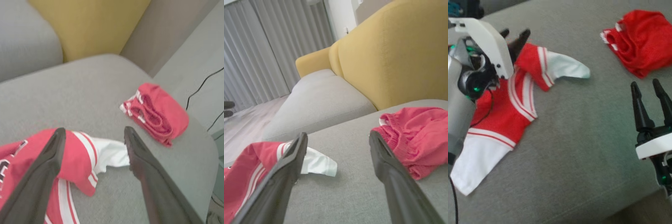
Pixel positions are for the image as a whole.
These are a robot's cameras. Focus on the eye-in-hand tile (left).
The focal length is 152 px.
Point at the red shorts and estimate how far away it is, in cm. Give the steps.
Position in the image: (159, 112)
Edge pixels: (135, 93), (181, 134)
Span in the image = √((181 - 135)² + (134 - 93)²) = 62 px
Physical span ≈ 14.2 cm
Distance = focal length · physical span / span in the image = 152 · 14.2 / 62 = 34.8 cm
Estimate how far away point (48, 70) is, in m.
0.392
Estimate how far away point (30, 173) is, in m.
0.071
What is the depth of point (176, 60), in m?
0.745
